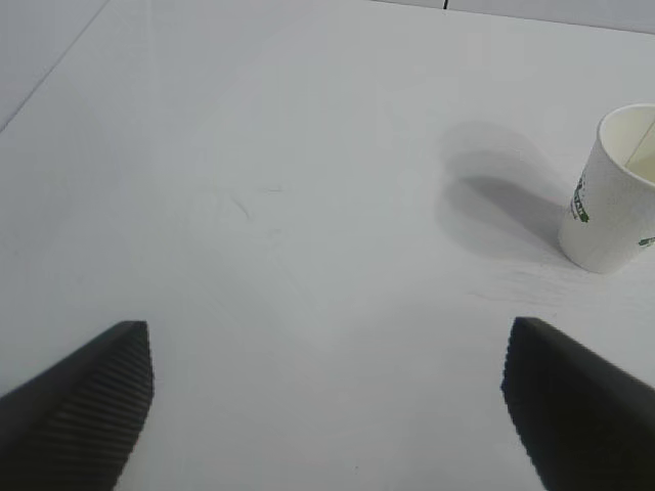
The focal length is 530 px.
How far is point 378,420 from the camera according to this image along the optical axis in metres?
0.359

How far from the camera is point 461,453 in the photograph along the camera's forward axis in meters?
0.348

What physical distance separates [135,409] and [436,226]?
1.218 ft

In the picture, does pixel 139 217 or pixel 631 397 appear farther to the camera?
pixel 139 217

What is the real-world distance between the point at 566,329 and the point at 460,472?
139 millimetres

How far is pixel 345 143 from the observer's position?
0.515 meters

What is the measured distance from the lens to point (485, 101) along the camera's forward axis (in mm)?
559

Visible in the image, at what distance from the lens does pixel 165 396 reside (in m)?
0.363

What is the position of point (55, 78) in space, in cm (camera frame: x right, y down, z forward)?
(-29.0, -16.0, 55.5)

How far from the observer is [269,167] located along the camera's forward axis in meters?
0.493

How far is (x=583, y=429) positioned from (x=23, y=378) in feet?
1.251

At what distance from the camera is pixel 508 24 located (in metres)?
0.650

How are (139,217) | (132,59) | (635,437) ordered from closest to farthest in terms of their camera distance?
(635,437), (139,217), (132,59)

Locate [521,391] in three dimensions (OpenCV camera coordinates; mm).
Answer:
(41, 35, 117)

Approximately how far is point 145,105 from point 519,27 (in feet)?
1.464

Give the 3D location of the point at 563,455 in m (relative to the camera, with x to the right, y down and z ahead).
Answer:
(0.043, 0.042, 0.101)

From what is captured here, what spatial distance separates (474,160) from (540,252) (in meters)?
0.113

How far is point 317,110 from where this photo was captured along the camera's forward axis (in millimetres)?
542

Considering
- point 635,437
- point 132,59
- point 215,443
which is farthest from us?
point 132,59

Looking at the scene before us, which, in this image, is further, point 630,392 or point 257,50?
point 257,50

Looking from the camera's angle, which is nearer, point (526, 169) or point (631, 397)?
point (631, 397)

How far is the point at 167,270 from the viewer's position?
0.422 meters
